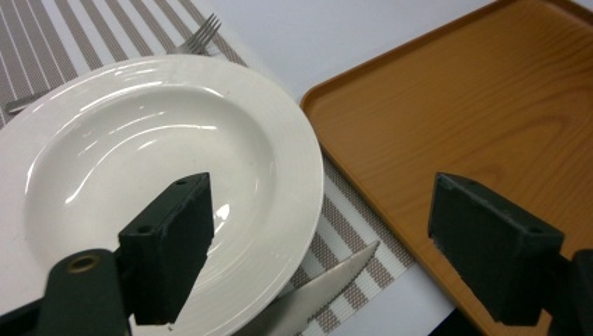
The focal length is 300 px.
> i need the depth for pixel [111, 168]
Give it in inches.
8.5 in
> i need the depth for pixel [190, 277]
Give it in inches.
2.9 in
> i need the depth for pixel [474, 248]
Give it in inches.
3.1 in
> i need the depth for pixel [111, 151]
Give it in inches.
8.7 in
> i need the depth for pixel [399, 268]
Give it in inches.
8.0 in
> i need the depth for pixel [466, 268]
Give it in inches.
3.2 in
